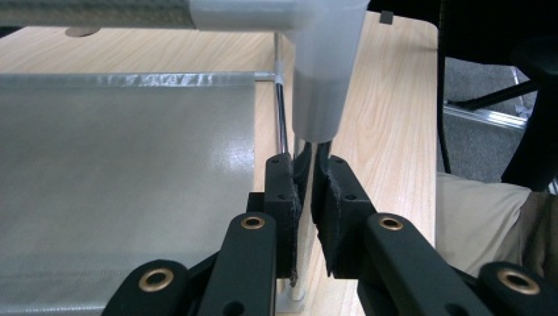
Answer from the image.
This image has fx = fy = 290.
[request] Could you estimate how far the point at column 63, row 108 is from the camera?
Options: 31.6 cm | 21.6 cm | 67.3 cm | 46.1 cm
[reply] 31.6 cm
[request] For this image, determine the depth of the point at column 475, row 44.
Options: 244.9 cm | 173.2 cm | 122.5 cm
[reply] 122.5 cm
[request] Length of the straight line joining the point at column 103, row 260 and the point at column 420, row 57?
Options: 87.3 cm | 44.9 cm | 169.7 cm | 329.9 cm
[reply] 44.9 cm
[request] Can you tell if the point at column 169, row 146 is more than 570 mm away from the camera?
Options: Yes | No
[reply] No
